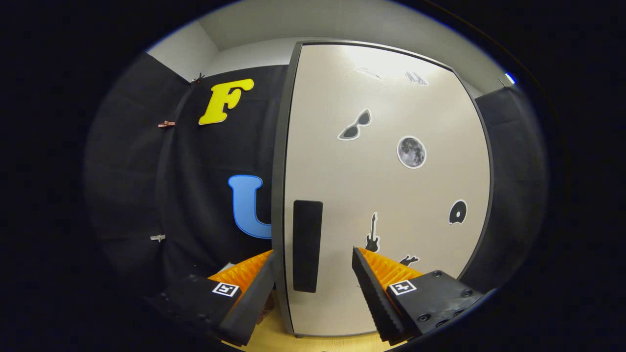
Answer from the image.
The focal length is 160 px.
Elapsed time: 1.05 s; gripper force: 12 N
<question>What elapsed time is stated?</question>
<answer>1.05 s</answer>
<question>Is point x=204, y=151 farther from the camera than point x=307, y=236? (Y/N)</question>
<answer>Y</answer>
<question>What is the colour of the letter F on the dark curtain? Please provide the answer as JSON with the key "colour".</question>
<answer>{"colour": "yellow"}</answer>
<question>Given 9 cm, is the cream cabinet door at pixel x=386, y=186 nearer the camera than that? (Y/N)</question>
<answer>N</answer>
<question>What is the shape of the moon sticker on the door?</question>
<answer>The moon sticker is round.</answer>
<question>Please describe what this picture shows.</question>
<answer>A fisheye view shows a gripper in front of a pale door decorated with stickers, beside a dark curtain bearing large coloured letters.</answer>
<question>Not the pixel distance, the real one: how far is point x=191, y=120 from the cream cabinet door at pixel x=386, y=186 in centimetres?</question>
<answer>95.3</answer>
